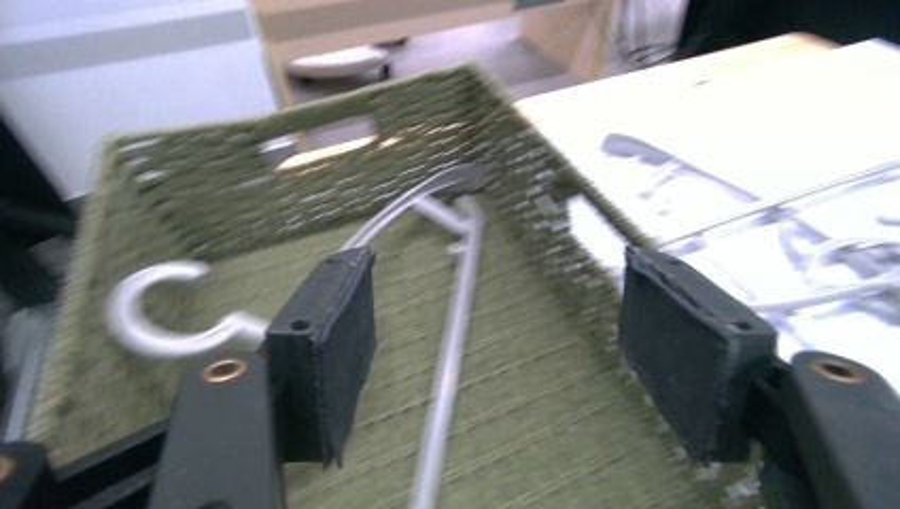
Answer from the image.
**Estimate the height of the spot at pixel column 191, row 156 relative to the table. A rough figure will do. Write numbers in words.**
Four inches

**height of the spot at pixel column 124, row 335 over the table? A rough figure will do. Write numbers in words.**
Three inches

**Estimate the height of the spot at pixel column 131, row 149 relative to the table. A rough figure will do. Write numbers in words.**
Four inches

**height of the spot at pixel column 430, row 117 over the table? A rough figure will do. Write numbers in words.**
Three inches

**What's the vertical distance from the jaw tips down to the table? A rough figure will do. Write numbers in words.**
Seven inches

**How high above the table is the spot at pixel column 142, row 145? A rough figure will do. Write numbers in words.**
Four inches

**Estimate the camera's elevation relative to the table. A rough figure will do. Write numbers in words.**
Eleven inches

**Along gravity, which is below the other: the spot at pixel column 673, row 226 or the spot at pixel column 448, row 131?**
The spot at pixel column 673, row 226

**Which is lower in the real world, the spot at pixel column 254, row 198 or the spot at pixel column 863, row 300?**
The spot at pixel column 863, row 300

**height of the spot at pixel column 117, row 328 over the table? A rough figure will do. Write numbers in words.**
Three inches

